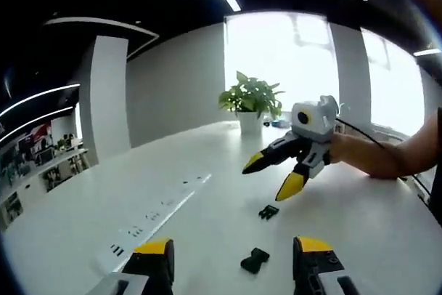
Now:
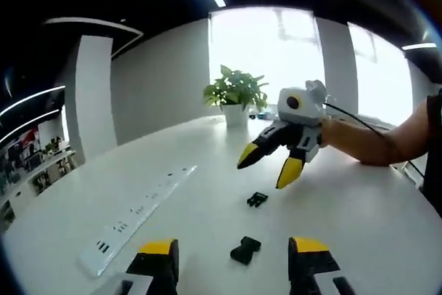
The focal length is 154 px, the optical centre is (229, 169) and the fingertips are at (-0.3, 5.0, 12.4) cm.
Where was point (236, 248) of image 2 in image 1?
[247, 259]
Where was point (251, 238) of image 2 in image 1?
[261, 250]
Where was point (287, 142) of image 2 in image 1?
[296, 155]
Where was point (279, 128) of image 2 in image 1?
[288, 141]
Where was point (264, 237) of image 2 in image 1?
[273, 249]
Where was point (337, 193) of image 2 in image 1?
[345, 207]
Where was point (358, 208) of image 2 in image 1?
[365, 221]
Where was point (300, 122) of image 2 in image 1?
[310, 137]
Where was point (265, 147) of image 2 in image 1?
[273, 157]
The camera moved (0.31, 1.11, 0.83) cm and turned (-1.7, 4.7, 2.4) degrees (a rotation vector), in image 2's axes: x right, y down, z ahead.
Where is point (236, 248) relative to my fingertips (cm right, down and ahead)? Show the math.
In image 1: (247, 259)
Lens distortion: too large to triangulate
Depth by eye ≈ 13.3 cm
Right of the camera ≈ 0.7 cm
Down from the camera ≈ 7.6 cm
Offset = (right, down, depth) - fingertips = (0.7, 7.6, 13.3) - (-0.3, 5.0, 12.4) = (1.0, 2.6, 0.9) cm
Would closing now pinch that exact spot? no
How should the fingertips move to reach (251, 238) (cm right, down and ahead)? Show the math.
In image 1: (261, 250)
Lens distortion: too large to triangulate
Depth by eye ≈ 14.6 cm
Right of the camera ≈ 2.3 cm
Down from the camera ≈ 7.1 cm
Offset = (right, down, depth) - fingertips = (2.3, 7.1, 14.6) - (-0.3, 5.0, 12.4) = (2.6, 2.1, 2.2) cm
Would closing now pinch that exact spot? no
